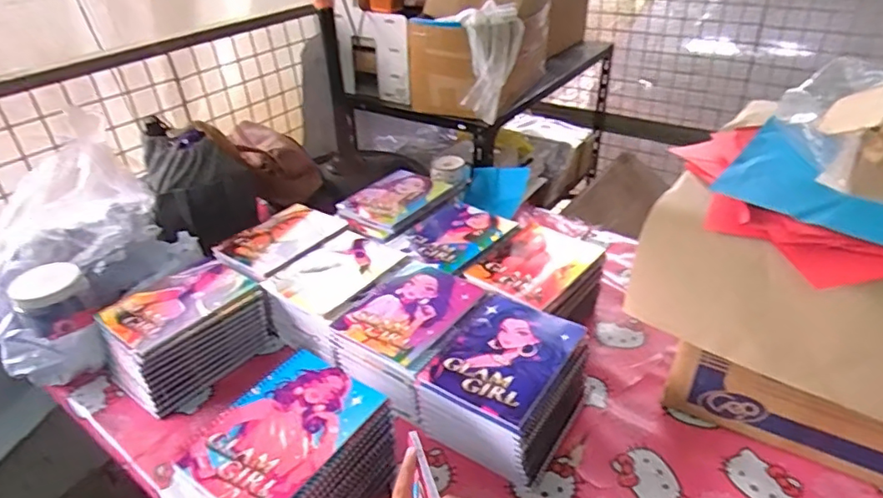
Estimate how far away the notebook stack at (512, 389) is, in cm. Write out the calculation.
Endpoints: (544, 312), (466, 457)
Real size ≈ 22.8 cm
Size in the image = √((544 - 466)² + (457 - 312)²) = 165 px
Focal length ≈ 550 px
Depth = focal length · real size / size in the image = 550 · 22.8 / 165 = 76.0 cm
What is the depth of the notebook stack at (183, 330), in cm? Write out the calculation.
Endpoints: (109, 370), (265, 304)
Real size ≈ 27.1 cm
Size in the image = √((265 - 109)² + (370 - 304)²) = 169 px
Depth = focal length · real size / size in the image = 550 · 27.1 / 169 = 88.2 cm
